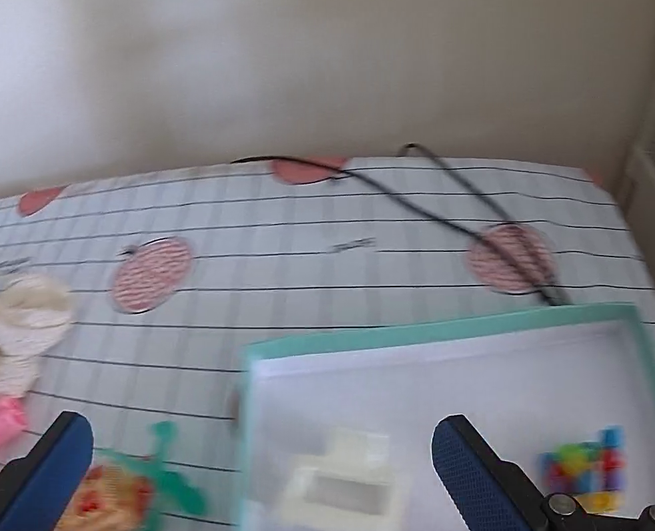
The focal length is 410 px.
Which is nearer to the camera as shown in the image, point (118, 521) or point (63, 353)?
point (118, 521)

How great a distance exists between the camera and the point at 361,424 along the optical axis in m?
0.191

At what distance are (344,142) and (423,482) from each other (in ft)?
1.043

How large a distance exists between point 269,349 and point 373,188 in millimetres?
163

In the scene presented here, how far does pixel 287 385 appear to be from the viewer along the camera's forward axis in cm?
20.7

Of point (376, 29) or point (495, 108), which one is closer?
point (376, 29)

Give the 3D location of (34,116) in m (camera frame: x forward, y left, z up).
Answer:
(0.362, 0.327, 0.182)

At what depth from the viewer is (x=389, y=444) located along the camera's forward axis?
0.184 m

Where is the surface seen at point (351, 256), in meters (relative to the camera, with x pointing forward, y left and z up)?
(0.267, -0.015, 0.006)

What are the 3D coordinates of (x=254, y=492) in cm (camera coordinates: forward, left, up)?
(17.0, 3.1, -10.7)

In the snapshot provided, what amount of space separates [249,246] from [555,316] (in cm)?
20.0

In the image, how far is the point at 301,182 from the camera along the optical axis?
317 millimetres

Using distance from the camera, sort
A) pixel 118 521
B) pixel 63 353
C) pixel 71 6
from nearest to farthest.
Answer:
pixel 118 521 < pixel 63 353 < pixel 71 6

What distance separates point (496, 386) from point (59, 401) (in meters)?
0.259

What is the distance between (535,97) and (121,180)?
1.322ft

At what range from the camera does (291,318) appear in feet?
0.787

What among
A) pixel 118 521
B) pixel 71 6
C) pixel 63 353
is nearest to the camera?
pixel 118 521

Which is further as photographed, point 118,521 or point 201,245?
point 201,245

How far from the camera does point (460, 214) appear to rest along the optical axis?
285 mm

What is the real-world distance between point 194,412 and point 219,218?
15.2 cm

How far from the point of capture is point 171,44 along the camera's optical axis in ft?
1.038

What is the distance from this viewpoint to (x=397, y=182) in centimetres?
30.8

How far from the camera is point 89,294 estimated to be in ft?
0.860
